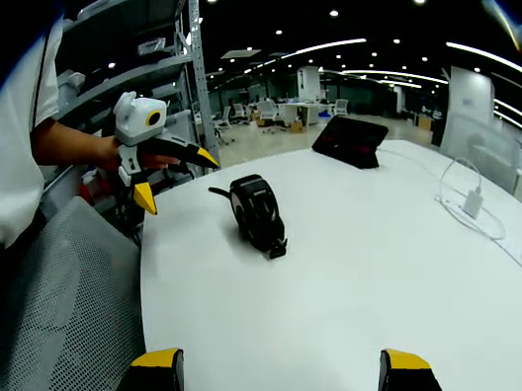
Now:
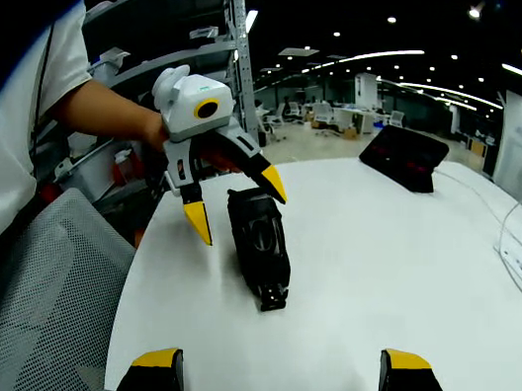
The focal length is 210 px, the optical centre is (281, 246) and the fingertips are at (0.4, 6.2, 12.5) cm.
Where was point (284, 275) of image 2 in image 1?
[280, 232]
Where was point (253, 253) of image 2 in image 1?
[254, 220]
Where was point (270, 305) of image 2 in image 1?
[275, 253]
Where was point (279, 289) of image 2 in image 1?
[279, 242]
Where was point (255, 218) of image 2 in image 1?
[256, 193]
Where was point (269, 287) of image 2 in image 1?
[271, 241]
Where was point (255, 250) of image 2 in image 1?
[255, 218]
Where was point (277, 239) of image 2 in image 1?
[274, 206]
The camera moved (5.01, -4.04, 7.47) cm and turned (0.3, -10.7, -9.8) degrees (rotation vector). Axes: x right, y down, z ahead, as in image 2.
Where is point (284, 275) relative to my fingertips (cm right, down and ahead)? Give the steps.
Match in image 1: (280, 232)
Lens distortion: small
Corrected for the turn = (280, 232) rotated by (-0.3, 10.7, 9.8) degrees = (322, 236)
Shift in y = 236 − 275 = -39 px
Pixels from centre = 236 − 246 = -10 px
Depth = (focal length × move down − pixels from centre × move ahead) ÷ shift = (210 × (-4.04) − (-10) × 7.47) ÷ (-39) = (-848.4 − (-74.7)) ÷ (-39) = -773.7 ÷ (-39) = 19.8 cm
Right of the camera = (x − centre x) × depth ÷ focal length = (284 − 281) × 19.8 ÷ 210 = 0.3 cm
Down from the camera = (y − centre y) × depth ÷ focal length = (275 − 246) × 19.8 ÷ 210 = 2.7 cm
Offset = (right, down, depth) − fingertips = (0.3, 2.7, 19.8) − (0.4, 6.2, 12.5) = (-0.1, -3.5, 7.3) cm
Between the fingers? no
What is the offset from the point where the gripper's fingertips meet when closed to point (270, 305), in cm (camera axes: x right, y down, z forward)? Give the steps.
Match in image 1: (275, 253)
Lens distortion: small
Corrected for the turn = (275, 253) rotated by (-0.3, 10.7, 9.8) degrees = (313, 256)
Shift in y = 256 − 305 = -49 px
Pixels from centre = 256 − 246 = 10 px
Depth = (focal length × move down − pixels from centre × move ahead) ÷ shift = (210 × (-4.04) − 10 × 7.47) ÷ (-49) = (-848.4 − 74.7) ÷ (-49) = -923.1 ÷ (-49) = 18.8 cm
Right of the camera = (x − centre x) × depth ÷ focal length = (270 − 281) × 18.8 ÷ 210 = -1.0 cm
Down from the camera = (y − centre y) × depth ÷ focal length = (305 − 246) × 18.8 ÷ 210 = 5.3 cm
Offset = (right, down, depth) − fingertips = (-1.0, 5.3, 18.8) − (0.4, 6.2, 12.5) = (-1.4, -0.9, 6.3) cm
Between the fingers? no
